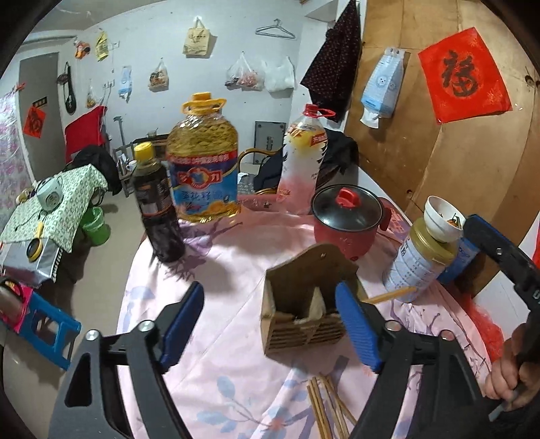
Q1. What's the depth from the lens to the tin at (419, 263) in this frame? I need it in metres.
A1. The camera is 0.349 metres from the tin at (419, 263).

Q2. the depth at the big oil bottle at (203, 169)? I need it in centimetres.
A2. About 40.0 centimetres from the camera.

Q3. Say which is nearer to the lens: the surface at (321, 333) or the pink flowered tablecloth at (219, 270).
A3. The surface at (321, 333) is nearer.

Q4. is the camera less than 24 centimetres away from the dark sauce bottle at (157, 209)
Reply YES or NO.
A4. NO.

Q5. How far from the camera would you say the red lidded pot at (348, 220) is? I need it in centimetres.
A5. Its depth is about 40.9 centimetres.

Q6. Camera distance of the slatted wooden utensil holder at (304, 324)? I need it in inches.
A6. Roughly 10.2 inches.

